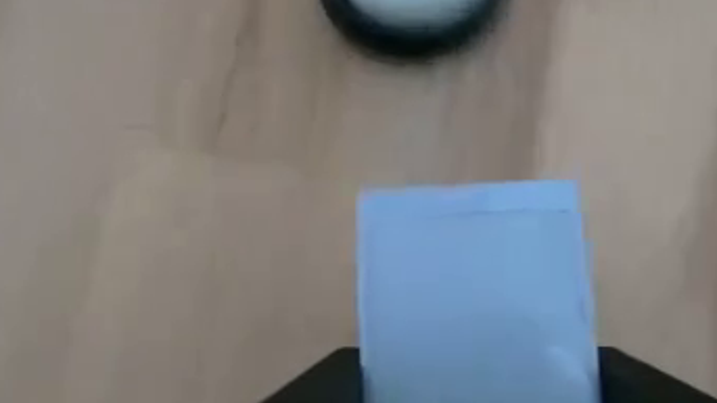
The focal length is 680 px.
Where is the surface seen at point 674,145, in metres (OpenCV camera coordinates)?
(0.070, -0.013, 0.147)

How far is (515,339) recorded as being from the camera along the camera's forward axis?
0.10 meters

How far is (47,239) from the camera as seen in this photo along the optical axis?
16.5cm

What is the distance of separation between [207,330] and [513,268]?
0.08m

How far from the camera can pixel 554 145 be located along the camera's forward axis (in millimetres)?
151

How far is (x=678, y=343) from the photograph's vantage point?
13.6 cm

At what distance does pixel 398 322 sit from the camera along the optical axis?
100 mm

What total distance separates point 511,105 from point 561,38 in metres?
0.02

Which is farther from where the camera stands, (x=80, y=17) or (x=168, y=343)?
(x=80, y=17)

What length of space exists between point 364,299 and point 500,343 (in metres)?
0.02

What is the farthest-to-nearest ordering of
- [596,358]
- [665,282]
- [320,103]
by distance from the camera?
[320,103]
[665,282]
[596,358]

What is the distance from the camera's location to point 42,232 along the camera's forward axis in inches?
6.54

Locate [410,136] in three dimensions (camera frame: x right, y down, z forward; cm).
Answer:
(1.2, -1.5, 15.7)

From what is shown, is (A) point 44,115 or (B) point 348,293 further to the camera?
(A) point 44,115

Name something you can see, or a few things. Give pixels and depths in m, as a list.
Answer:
- small white block (479, 381): 0.095 m

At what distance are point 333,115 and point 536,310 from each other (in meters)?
0.08

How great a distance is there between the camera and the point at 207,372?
15.1cm

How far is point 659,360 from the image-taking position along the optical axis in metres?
0.14
